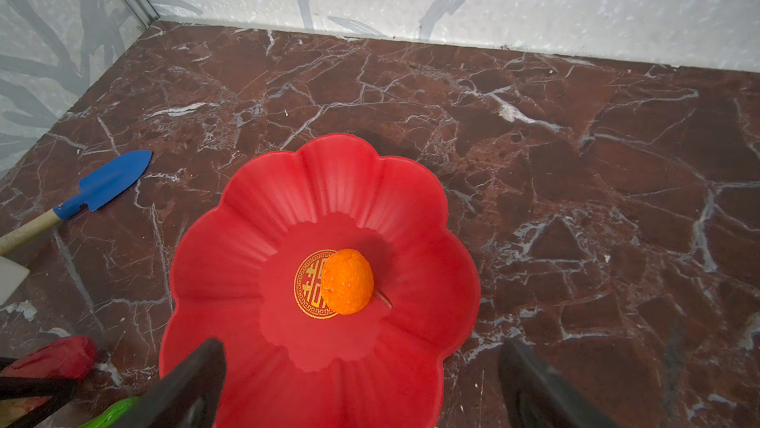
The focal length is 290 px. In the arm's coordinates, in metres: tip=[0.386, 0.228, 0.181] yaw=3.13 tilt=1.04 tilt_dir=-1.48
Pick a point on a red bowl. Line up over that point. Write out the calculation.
Red bowl: at (327, 378)
Going straight down, the gripper lands at: (392, 369)
Gap right in the image: about -0.053 m
Gap up in the image: about -0.005 m
Image right, in the arm's axes = (cos(yaw), sin(yaw)) = (cos(3.13), sin(3.13)) = (-1.000, 0.012)
Image up, in the arm's axes = (-sin(yaw), cos(yaw)) = (-0.012, -1.000)
Move = gap right * image right + gap up * image up = -0.053 * (-1.000, 0.012) + (-0.005) * (-0.012, -1.000) = (0.053, 0.004) m
Goal = tip + move = (0.386, 0.228) + (0.053, 0.004) = (0.439, 0.232) m
Distance to move = sqrt(0.053^2 + 0.004^2) = 0.053 m
Already lined up (within 0.02 m)? 0.053 >= 0.02, so no
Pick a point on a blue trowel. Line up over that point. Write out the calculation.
Blue trowel: at (111, 179)
Going straight down, the gripper lands at: (392, 369)
Gap right in the image: about -0.357 m
Gap up in the image: about 0.208 m
Image right, in the arm's axes = (cos(yaw), sin(yaw)) = (cos(3.13), sin(3.13)) = (-1.000, 0.012)
Image up, in the arm's axes = (-sin(yaw), cos(yaw)) = (-0.012, -1.000)
Move = gap right * image right + gap up * image up = -0.357 * (-1.000, 0.012) + 0.208 * (-0.012, -1.000) = (0.355, -0.212) m
Goal = tip + move = (0.386, 0.228) + (0.355, -0.212) = (0.741, 0.016) m
Distance to move = sqrt(0.355^2 + (-0.212)^2) = 0.413 m
Already lined up (within 0.02 m)? 0.413 >= 0.02, so no
